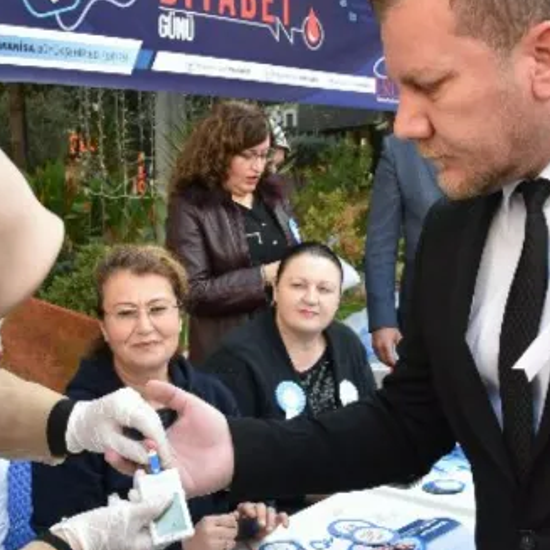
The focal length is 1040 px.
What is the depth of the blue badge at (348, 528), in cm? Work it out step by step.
Edge pixels: (327, 526), (374, 526)
Actual size ≈ 11.3 cm
Size in pixels = 374 - 327 = 47 px
Depth = focal length × actual size / size in pixels = 1040 × 11.3 / 47 = 250.0 cm
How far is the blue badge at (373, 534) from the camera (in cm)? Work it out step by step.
Edge pixels: (352, 534), (394, 536)
Actual size ≈ 9.9 cm
Size in pixels = √((394 - 352)² + (536 - 534)²) = 42 px
Depth = focal length × actual size / size in pixels = 1040 × 9.9 / 42 = 245.1 cm
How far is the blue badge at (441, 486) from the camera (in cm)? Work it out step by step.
Edge pixels: (422, 486), (466, 486)
Actual size ≈ 11.8 cm
Size in pixels = 466 - 422 = 44 px
Depth = focal length × actual size / size in pixels = 1040 × 11.8 / 44 = 278.9 cm
